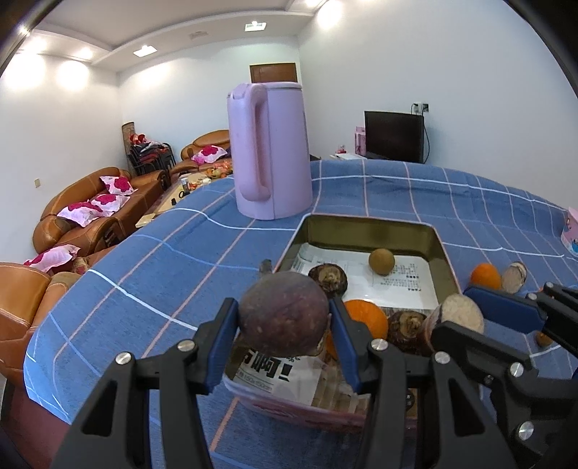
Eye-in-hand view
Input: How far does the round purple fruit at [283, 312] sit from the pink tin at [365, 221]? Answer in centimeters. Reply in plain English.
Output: distance from the pink tin at [365, 221] to the round purple fruit at [283, 312] is roughly 17.1 cm
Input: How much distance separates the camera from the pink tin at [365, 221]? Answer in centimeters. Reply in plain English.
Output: The pink tin at [365, 221] has a depth from the camera of 23.0 cm.
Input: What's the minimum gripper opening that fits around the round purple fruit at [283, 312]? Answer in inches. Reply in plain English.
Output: Width-wise, the round purple fruit at [283, 312] comes in at 1.8 in.
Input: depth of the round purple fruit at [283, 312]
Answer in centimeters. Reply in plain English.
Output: Looking through the camera, the round purple fruit at [283, 312] is about 9.6 cm away.
